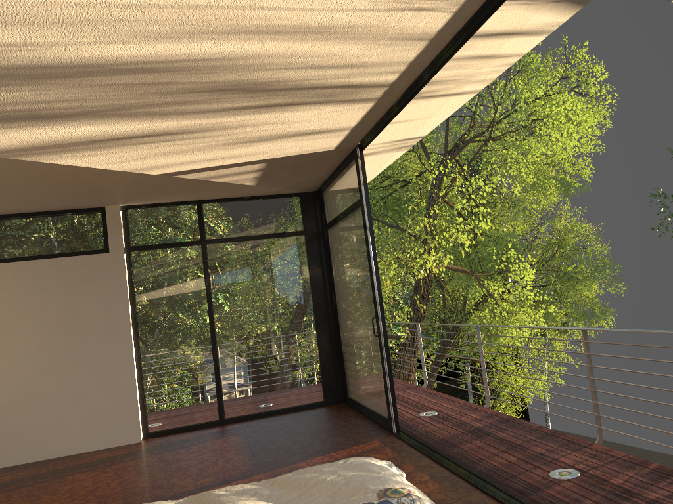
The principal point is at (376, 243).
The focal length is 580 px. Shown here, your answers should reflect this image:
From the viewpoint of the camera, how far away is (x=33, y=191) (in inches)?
172

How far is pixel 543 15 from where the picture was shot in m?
3.18

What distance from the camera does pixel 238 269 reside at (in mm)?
6539

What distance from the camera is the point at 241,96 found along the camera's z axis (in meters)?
3.06

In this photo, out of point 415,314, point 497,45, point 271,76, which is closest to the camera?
point 271,76

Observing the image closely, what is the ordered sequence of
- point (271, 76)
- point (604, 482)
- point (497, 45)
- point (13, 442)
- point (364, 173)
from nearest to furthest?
point (271, 76) < point (604, 482) < point (497, 45) < point (364, 173) < point (13, 442)

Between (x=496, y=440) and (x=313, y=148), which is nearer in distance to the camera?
(x=496, y=440)

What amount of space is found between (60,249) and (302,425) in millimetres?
3104

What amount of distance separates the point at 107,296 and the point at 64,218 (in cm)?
94

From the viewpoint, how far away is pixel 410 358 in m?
9.89

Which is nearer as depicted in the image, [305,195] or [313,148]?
[313,148]

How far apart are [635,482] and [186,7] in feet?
10.3

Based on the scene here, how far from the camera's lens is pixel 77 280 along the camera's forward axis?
5.97 m

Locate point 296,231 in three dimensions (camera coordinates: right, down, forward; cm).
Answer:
(-95, -14, 678)

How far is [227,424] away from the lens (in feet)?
20.6

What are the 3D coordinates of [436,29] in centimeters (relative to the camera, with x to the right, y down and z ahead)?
(30, -107, 290)

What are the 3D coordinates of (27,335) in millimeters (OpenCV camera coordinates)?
(-3477, 914, 5782)

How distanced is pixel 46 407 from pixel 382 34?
516cm

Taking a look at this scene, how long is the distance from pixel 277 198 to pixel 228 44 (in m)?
4.38

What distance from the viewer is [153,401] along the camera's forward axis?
241 inches

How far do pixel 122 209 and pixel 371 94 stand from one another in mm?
3782

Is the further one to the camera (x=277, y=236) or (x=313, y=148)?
(x=277, y=236)

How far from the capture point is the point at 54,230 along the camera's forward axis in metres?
6.04
